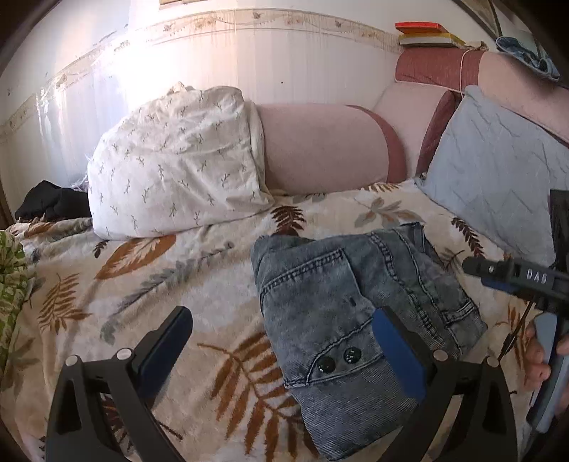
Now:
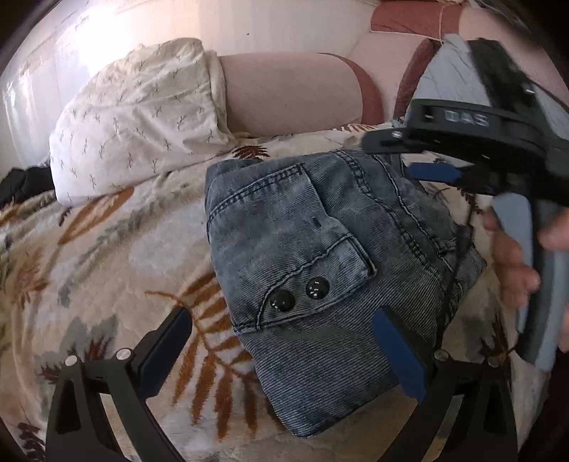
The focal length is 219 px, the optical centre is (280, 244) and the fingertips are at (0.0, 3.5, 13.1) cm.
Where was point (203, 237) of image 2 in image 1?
[251, 301]
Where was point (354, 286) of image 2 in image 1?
[379, 354]
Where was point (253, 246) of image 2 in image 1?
[303, 319]
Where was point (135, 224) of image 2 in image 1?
[183, 278]
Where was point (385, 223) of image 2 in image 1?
[406, 304]
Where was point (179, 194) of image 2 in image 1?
[226, 255]
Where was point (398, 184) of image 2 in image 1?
[419, 264]
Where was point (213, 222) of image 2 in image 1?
[268, 295]
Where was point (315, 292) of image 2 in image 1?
[350, 358]
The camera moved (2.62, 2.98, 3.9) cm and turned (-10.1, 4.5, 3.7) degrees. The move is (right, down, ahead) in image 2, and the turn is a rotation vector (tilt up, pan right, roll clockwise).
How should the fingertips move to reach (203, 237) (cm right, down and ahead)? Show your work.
Match in image 1: (251, 301)
Lens distortion: small
Corrected for the turn = (251, 301) rotated by (10.1, -4.5, -3.7) degrees = (237, 264)
Parallax in x = 237 − 203 = 34 px
Pixels from centre = 237 − 280 = -43 px
Depth = (focal length × move right − pixels from centre × move ahead) ÷ parallax = (219 × 2.62 − (-43) × 3.9) ÷ 34 = (573.78 − (-167.7)) ÷ 34 = 741.48 ÷ 34 = 21.8 cm
Right of the camera ≈ -8.0 cm
Down from the camera ≈ -0.7 cm
Offset = (right, down, depth) − fingertips = (-8.0, -0.7, 21.8) − (0.0, 3.5, 13.1) = (-8.0, -4.2, 8.7) cm
Between the fingers? no
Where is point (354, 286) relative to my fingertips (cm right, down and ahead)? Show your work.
Match in image 1: (379, 354)
Lens distortion: too large to triangulate
Depth by eye ≈ 11.3 cm
Right of the camera ≈ 4.0 cm
Down from the camera ≈ 2.3 cm
Offset = (right, down, depth) − fingertips = (4.0, 2.3, 11.3) − (0.0, 3.5, 13.1) = (4.0, -1.2, -1.8) cm
Between the fingers? maybe
